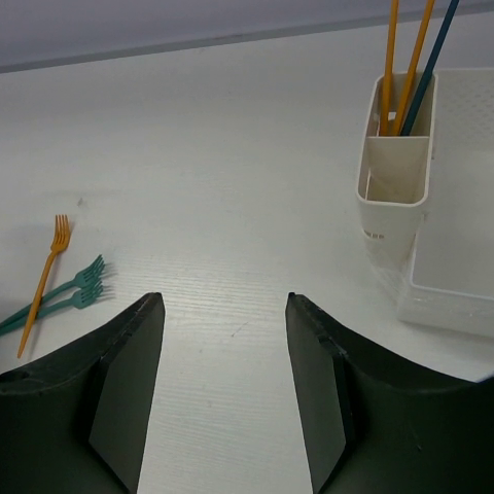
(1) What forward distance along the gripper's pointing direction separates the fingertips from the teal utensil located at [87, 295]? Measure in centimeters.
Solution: 17.9 cm
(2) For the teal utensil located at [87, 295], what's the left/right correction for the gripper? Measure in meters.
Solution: 0.156 m left
